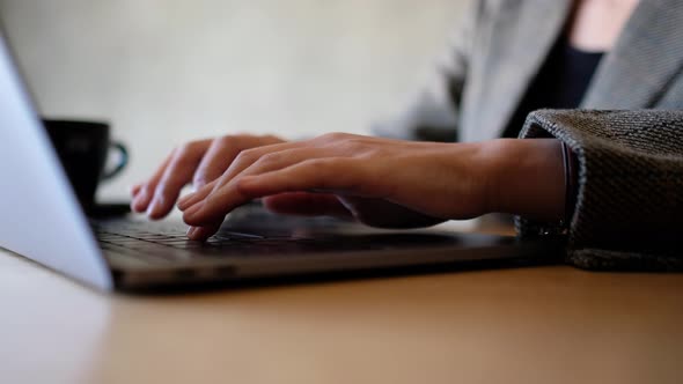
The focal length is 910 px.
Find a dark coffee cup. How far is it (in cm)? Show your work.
Location: (85, 154)
Edges: (68, 120), (94, 205)
Apparent size = √((94 - 68)² + (205 - 120)²) = 89 px
Real size ≈ 7.0 cm
Depth = focal length · real size / apparent size = 910 · 7.0 / 89 = 71.6 cm
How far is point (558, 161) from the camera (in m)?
0.520
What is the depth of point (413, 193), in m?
0.511
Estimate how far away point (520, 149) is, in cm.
52.9
